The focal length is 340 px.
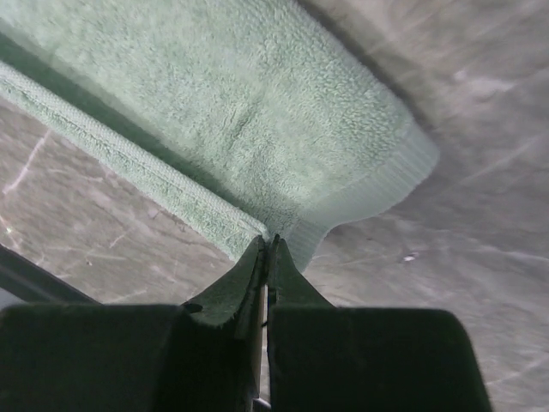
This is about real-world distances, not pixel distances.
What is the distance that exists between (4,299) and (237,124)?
0.476 metres

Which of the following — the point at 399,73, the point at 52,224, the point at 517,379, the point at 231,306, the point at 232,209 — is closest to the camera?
the point at 231,306

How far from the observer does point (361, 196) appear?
0.146 m

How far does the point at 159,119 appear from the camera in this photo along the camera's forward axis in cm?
16.4

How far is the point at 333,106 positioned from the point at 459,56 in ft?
0.142

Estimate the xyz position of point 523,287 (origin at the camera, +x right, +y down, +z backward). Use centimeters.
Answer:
(11.0, 3.8, -15.2)

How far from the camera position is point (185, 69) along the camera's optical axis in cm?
14.4

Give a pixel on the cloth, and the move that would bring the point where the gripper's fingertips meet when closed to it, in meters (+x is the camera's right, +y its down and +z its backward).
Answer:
[257, 112], offset (-0.005, -0.057, 0.007)

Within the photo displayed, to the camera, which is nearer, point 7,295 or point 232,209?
point 232,209

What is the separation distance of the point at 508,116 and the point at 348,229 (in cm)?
8.0

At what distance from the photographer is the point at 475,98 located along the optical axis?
0.358 ft

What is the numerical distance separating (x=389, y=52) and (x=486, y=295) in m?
0.125

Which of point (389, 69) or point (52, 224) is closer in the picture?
point (389, 69)

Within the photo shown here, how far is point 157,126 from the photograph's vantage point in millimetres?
167

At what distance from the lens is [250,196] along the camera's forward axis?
16.8cm

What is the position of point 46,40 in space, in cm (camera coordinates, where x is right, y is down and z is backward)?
(-11.2, -7.8, -15.9)

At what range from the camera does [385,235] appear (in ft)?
0.522

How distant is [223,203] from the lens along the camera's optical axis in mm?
171
